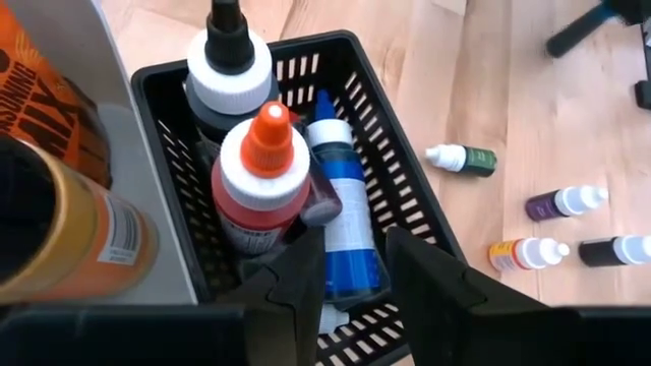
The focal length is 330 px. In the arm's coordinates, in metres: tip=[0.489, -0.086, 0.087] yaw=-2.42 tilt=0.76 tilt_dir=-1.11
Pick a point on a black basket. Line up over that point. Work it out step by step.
Black basket: pixel (319, 61)
Spot straight below the gripper: (310, 274)
Error right in the picture ≈ -0.006 m (as if seen from straight overhead; perspective puts the point's pixel right of the landing spot)
Error up in the picture ≈ 0.109 m
Picture right, in the arm's axes = (cos(yaw), sin(yaw)) = (cos(-2.42), sin(-2.42)) = (-0.751, -0.661)
Picture up, in the arm's axes = (-sin(yaw), cos(yaw)) = (0.661, -0.751)
Move = error right · picture right + error up · picture up = -0.006 · (-0.751, -0.661) + 0.109 · (0.661, -0.751) = (0.077, -0.078) m
Goal = tip + move = (0.489, -0.086) + (0.077, -0.078) = (0.566, -0.164) m
Distance to move = √(0.077² + (-0.078)²) = 0.110 m
Lined up to begin with (within 0.02 m)? 0.110 ≥ 0.02, so no
